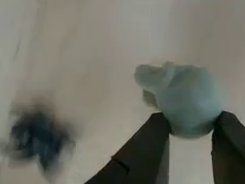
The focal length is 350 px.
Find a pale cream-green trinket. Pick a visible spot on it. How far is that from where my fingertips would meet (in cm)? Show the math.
Where the fingertips would meet: at (195, 133), depth ≈ 10.9 cm
Pale cream-green trinket: at (182, 96), depth ≈ 10.4 cm
Ahead = object depth - fingertip depth = 10.4 - 10.9 = -0.5 cm
Right of the fingertips ≈ -0.4 cm
Down from the fingertips ≈ -1.2 cm
Distance = √(ahead² + right² + down²) = √((-0.5)² + (-0.4)² + (-1.2)²) = 1.4 cm
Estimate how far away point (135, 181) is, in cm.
6.5
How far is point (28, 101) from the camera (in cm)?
14.6
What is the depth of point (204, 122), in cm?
10.2
